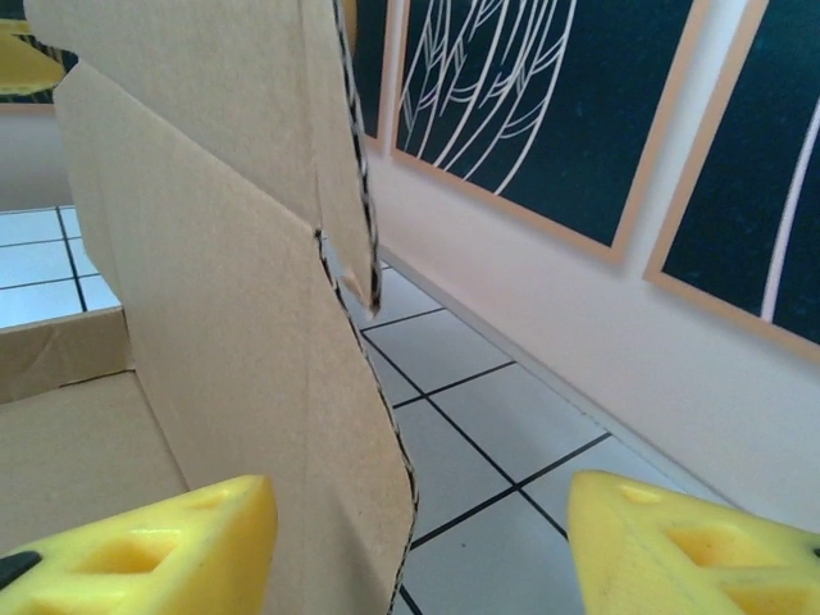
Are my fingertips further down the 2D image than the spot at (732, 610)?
no
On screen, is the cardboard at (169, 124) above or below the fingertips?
above
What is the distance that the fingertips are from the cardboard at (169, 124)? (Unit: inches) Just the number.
5.2
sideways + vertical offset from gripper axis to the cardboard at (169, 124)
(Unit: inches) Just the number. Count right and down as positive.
(-3.0, -2.2)
